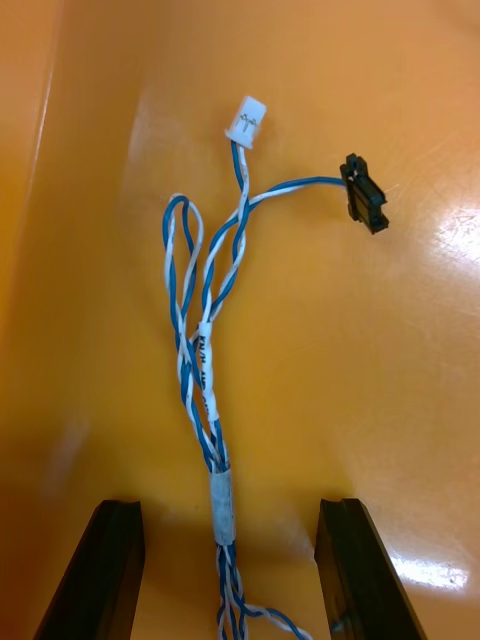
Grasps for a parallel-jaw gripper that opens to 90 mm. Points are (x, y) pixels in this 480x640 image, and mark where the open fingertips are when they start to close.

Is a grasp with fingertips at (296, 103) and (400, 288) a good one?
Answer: Yes

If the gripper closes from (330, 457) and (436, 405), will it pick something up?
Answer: No

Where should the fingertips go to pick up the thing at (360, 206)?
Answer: [[294, 229], [415, 166]]

